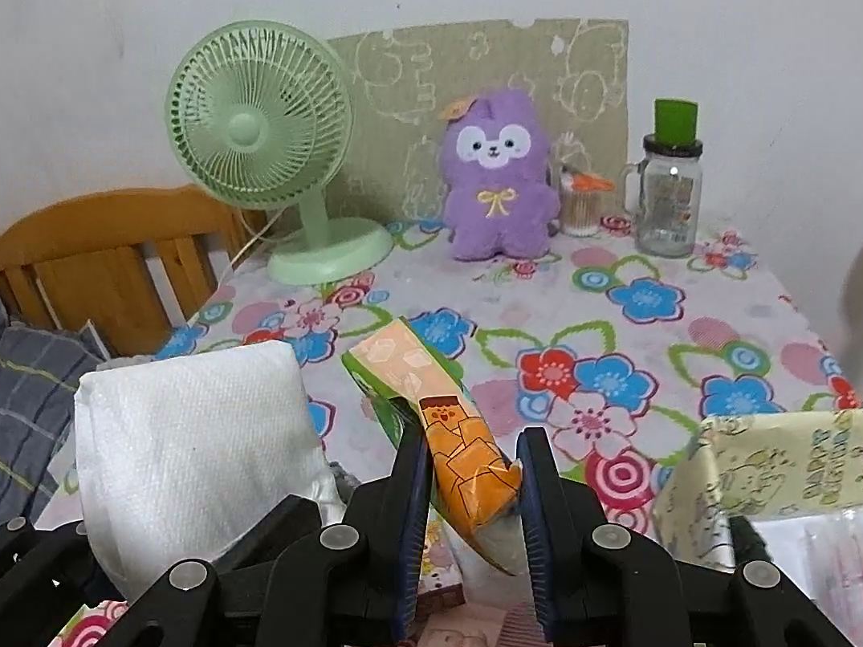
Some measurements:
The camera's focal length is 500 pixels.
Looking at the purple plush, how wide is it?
About 0.126 metres across.

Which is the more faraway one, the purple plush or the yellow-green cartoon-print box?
The purple plush is the more distant one.

